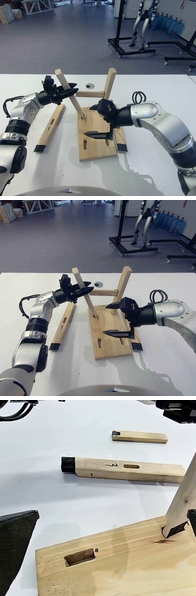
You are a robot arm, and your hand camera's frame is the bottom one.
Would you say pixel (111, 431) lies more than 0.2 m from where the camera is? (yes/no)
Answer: yes
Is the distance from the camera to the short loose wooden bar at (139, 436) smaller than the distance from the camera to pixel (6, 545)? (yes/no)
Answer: no
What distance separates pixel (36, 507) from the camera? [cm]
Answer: The depth is 26.4 cm.
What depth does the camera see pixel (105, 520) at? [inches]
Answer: Looks like 10.0 in.
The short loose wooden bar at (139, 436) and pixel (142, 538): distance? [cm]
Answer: Close to 26.3 cm.
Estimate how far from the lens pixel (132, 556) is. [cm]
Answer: Close to 19.2 cm.
